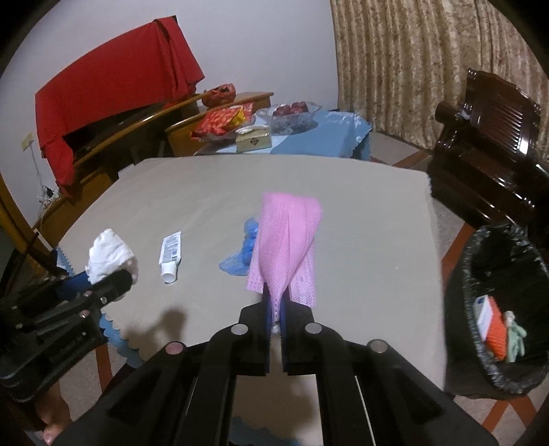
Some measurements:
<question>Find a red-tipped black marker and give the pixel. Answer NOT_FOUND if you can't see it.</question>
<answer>NOT_FOUND</answer>
<question>Point to the smaller blue-covered table, then give the depth in centimeters. Answer NOT_FOUND if you can't see it.</question>
<answer>(x=326, y=137), 69 cm</answer>
<question>Do you have the crumpled blue plastic bag in sight? (Y/N)</question>
<answer>Y</answer>
<question>Of the two, the point at (x=224, y=118) and the white tube, which is closest to the camera? Answer NOT_FOUND if you can't see it.</question>
<answer>Of the point at (x=224, y=118) and the white tube, the camera is closer to the white tube.</answer>
